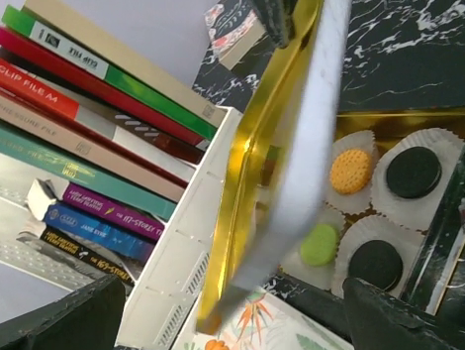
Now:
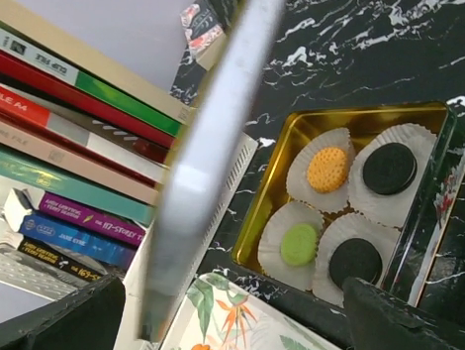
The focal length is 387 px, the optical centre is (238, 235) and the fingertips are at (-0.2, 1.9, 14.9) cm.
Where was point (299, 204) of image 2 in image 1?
[320, 205]
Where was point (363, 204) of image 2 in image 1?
[386, 207]
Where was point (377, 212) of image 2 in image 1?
[400, 215]
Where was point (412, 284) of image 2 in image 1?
[433, 287]
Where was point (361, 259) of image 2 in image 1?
[382, 261]
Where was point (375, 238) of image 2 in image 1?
[397, 240]
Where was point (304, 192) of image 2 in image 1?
[326, 193]
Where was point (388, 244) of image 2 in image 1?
[410, 247]
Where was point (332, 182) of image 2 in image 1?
[355, 184]
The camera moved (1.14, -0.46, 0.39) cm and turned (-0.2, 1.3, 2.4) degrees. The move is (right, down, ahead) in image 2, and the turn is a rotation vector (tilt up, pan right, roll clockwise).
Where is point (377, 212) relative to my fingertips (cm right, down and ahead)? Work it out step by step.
Match in image 1: (400, 215)
Lens distortion: small
Without the rotation = (400, 215) rotated by (0.2, -1.3, -2.4) degrees = (389, 207)
Shift in x = 389 - 377 = 12 px
Pixels from centre = 389 - 238 = 151 px
Depth = (focal length * move right - pixels from centre * move ahead) / shift = (387 * 1.14 - 151 * 0.39) / 12 = (441.18 - 58.89) / 12 = 382.29 / 12 = 31.9 cm
Right of the camera = (x - centre x) * depth / focal length = (377 - 238) * 31.9 / 387 = 11.5 cm
Down from the camera = (y - centre y) * depth / focal length = (212 - 235) * 31.9 / 387 = -1.9 cm
From the fingertips = (right, down, depth) - fingertips = (11.5, -1.9, 31.9) - (-0.2, 1.9, 14.9) = (11.7, -3.8, 17.0) cm
Is that point where the fingertips would close? no
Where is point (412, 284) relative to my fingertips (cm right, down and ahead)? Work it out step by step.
Match in image 1: (433, 287)
Lens distortion: small, but the shift is too small to rely on once the turn is undone
Depth ≈ 28.3 cm
Right of the camera = (x - centre x) * depth / focal length = (412 - 238) * 28.3 / 387 = 12.7 cm
Down from the camera = (y - centre y) * depth / focal length = (284 - 235) * 28.3 / 387 = 3.6 cm
From the fingertips = (right, down, depth) - fingertips = (12.7, 3.6, 28.3) - (-0.2, 1.9, 14.9) = (12.9, 1.7, 13.4) cm
Is that point where the fingertips would close? no
